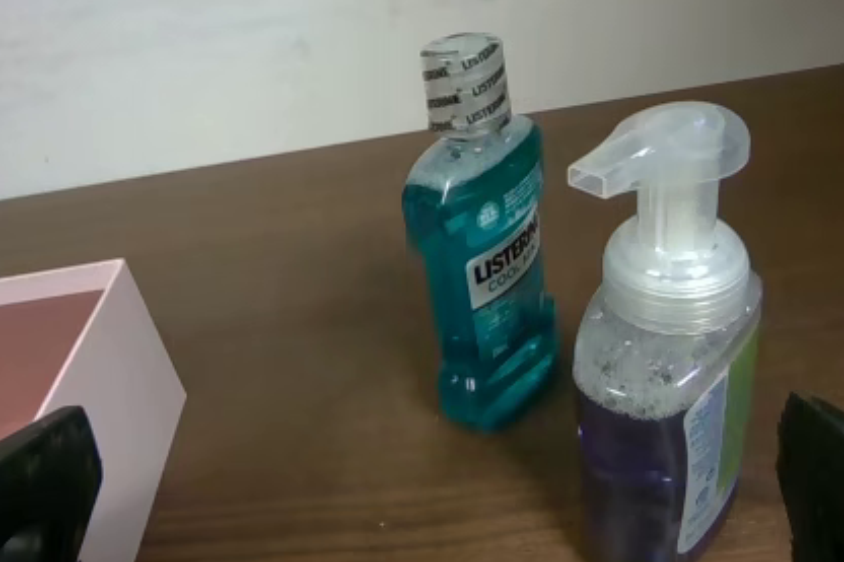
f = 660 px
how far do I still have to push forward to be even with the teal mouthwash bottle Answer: 15.7 cm
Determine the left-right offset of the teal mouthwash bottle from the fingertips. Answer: 2.1 cm to the right
